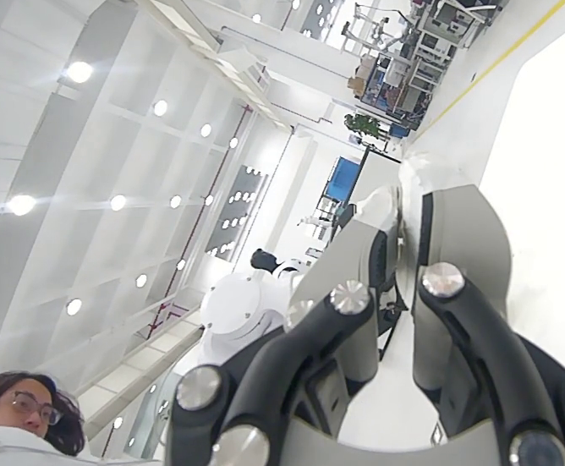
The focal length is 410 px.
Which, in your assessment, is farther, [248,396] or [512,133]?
[512,133]

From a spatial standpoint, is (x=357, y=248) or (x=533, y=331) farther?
(x=533, y=331)

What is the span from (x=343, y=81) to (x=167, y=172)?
2.878 meters

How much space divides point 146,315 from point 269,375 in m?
7.697

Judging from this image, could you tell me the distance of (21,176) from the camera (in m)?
4.134

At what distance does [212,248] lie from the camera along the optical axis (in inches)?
295.13

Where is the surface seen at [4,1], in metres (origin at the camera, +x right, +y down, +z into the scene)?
(-1.954, -1.618, 3.028)

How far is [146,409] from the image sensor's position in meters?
7.238

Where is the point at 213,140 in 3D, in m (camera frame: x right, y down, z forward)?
(-1.096, -1.544, 7.088)

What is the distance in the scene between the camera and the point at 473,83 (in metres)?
4.069

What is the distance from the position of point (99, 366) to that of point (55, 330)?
1541 mm

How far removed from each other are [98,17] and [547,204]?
14.950 ft

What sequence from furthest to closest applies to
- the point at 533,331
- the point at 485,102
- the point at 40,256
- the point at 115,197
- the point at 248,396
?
1. the point at 115,197
2. the point at 40,256
3. the point at 485,102
4. the point at 533,331
5. the point at 248,396

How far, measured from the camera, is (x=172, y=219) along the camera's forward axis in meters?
7.023

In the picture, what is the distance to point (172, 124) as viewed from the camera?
231.40 inches

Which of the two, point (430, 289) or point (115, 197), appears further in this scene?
point (115, 197)

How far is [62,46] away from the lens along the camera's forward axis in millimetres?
3698

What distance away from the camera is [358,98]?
5840 mm

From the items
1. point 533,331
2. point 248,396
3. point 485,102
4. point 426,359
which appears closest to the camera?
point 248,396

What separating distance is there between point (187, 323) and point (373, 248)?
7768mm

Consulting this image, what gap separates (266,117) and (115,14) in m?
3.461

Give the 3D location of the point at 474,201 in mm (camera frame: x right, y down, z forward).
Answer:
(54, -8, 105)

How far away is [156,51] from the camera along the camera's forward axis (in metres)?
4.892
